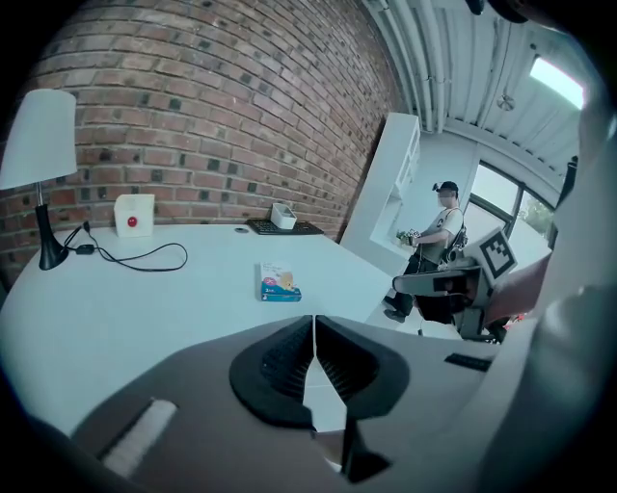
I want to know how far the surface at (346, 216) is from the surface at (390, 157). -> 65.4 centimetres
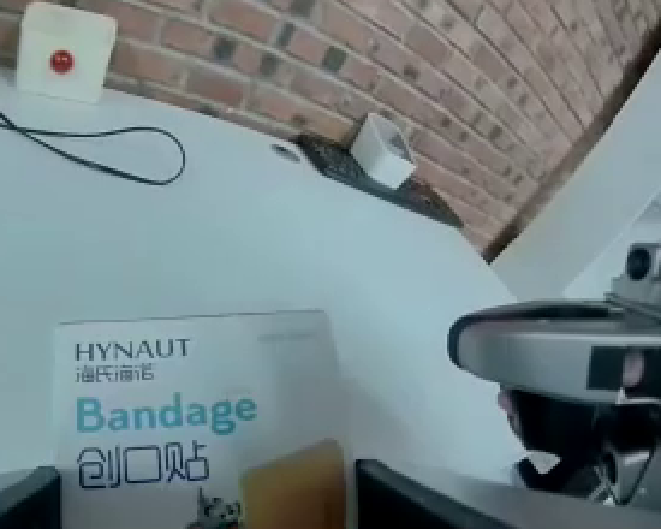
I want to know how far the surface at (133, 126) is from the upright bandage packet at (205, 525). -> 47.3 centimetres
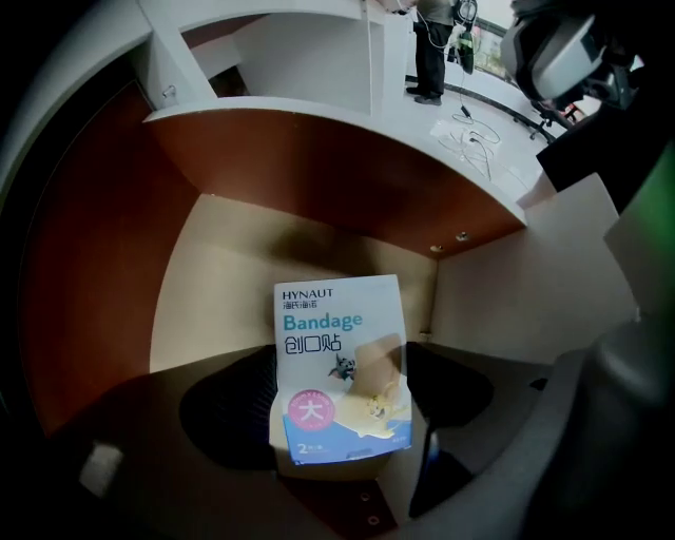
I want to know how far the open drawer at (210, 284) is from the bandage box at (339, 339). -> 12.1 centimetres
